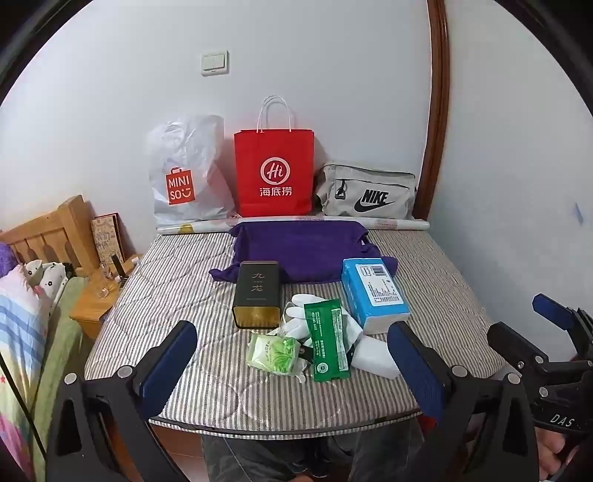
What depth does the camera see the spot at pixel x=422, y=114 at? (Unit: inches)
25.4 inches, roughly.
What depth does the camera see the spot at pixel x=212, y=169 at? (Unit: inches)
22.5 inches, roughly.
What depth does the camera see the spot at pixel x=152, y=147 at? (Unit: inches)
20.3 inches, roughly.
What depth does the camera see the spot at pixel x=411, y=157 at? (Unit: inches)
29.8 inches, roughly.
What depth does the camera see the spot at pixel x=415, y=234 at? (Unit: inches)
27.0 inches, roughly.
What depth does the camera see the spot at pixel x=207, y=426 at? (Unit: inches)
9.7 inches, roughly.
